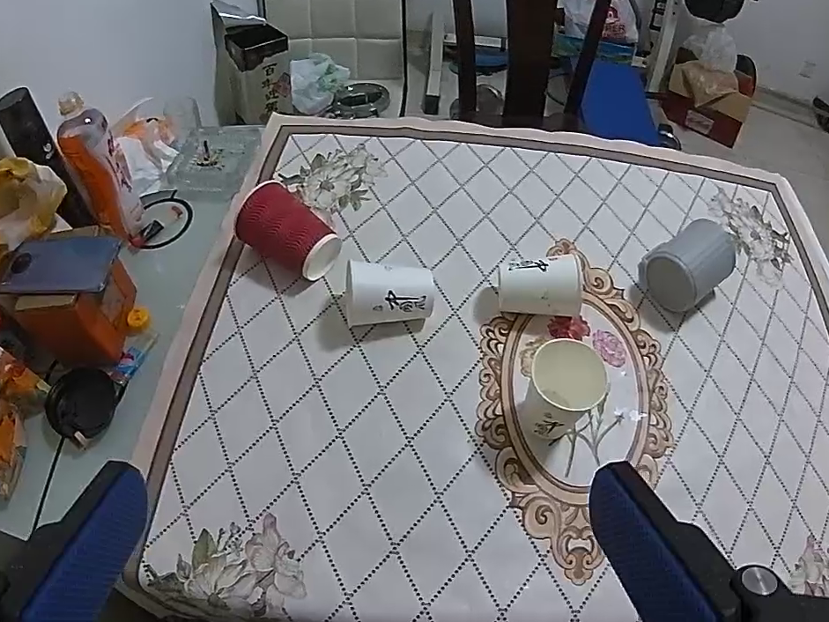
> Which way should the wrist shift in the image, left or right, to go from hovering above the red ribbed cup to hovering above the bottle at (84,136)?
(A) right
(B) left
B
> Which word wrongly describes where the bottle at (84,136) is relative to the red ribbed cup, left or right?
(A) left
(B) right
B
